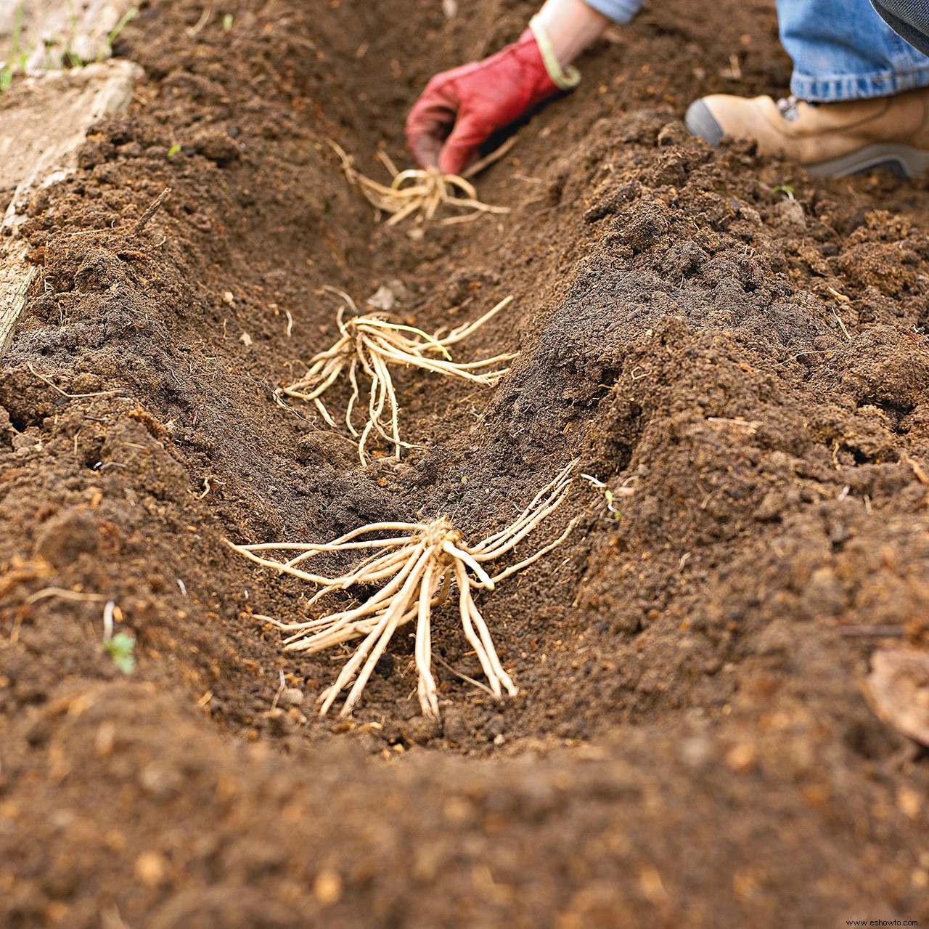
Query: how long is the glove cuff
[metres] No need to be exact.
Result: 0.1 metres.
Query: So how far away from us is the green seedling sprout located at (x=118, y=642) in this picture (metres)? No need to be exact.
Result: 0.9 metres.
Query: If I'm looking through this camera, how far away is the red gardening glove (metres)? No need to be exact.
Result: 1.5 metres.
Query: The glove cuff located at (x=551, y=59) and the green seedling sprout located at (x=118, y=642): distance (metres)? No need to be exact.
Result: 0.9 metres.
